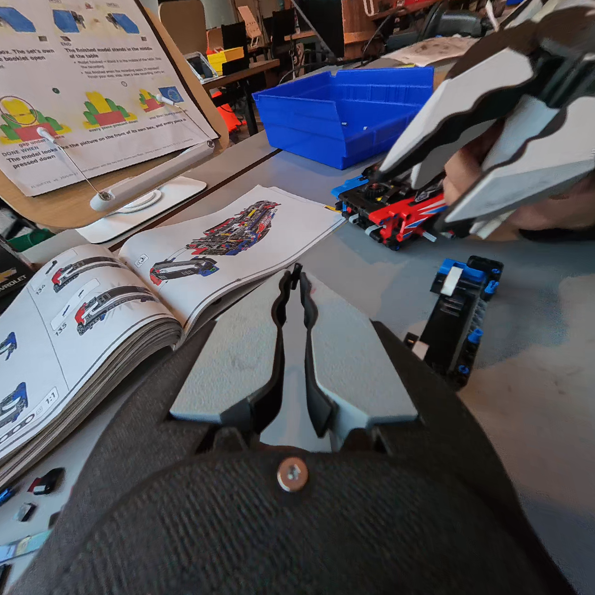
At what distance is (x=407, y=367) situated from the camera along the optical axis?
7.7 cm

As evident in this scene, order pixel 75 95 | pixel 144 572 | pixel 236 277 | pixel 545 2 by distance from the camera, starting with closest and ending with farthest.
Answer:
pixel 144 572
pixel 236 277
pixel 75 95
pixel 545 2

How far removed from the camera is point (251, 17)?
4.475 m

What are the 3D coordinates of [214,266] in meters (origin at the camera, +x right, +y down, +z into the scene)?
(-0.089, -0.033, 0.271)

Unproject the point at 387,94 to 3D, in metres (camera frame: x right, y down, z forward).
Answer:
(0.179, -0.402, 0.501)

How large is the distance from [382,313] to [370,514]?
0.189 metres

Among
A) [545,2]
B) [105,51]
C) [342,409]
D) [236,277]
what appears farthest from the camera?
[545,2]

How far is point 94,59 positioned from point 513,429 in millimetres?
590

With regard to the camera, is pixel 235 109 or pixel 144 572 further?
pixel 235 109

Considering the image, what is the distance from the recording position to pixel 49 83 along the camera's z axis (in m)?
0.303

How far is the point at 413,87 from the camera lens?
0.458 m

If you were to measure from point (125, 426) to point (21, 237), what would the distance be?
194.7 centimetres

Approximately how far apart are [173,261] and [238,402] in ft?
0.840

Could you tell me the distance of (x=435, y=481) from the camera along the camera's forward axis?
4.9 cm

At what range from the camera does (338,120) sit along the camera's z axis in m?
0.378

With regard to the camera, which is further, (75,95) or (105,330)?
(75,95)

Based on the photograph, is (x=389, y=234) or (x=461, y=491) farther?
(x=389, y=234)

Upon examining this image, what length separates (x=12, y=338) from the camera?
0.242 m

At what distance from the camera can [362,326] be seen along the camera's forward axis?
3.68 inches

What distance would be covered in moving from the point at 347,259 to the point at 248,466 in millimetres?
250

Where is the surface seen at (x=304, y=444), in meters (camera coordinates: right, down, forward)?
(0.005, 0.093, 0.162)

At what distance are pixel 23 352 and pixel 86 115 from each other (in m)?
0.301

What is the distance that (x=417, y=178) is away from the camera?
160 millimetres
